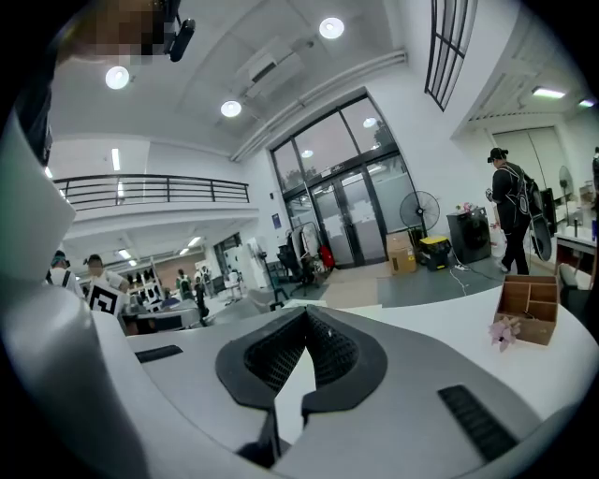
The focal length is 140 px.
The point at [207, 195] lies at roughly 3.39 m from the camera.
The point at [362, 270] lies at roughly 3.14 m from the camera.
The point at [404, 238] lies at roughly 2.55 m from the camera.
